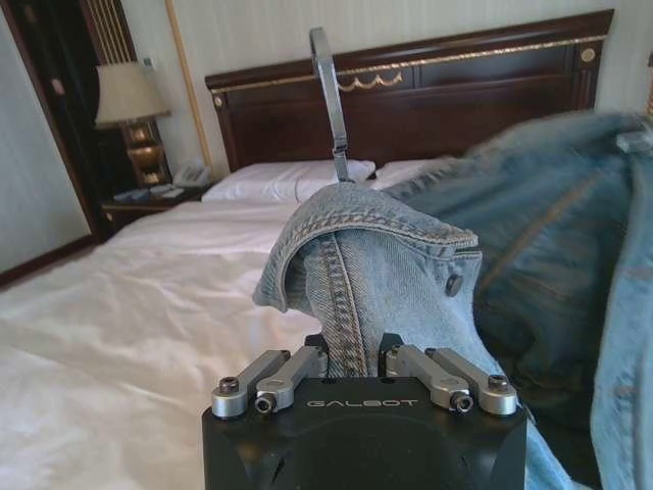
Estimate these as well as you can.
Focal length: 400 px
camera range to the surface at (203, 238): 1.44 metres.
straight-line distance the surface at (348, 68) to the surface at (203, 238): 1.13 metres.
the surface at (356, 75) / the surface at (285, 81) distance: 0.41 metres.
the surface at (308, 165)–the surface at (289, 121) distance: 0.31 metres.
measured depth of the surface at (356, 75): 1.96 metres.
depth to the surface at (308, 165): 2.12 metres.
